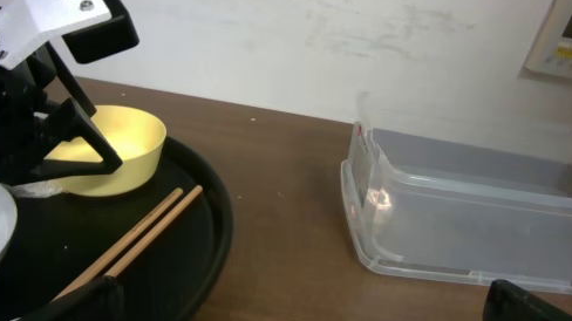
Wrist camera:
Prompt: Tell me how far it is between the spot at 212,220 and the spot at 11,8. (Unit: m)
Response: 0.218 metres.

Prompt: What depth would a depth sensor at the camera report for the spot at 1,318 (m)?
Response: 0.253 metres.

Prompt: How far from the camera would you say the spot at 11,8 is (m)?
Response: 0.250 metres.

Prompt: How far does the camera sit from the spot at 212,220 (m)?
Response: 0.358 metres.

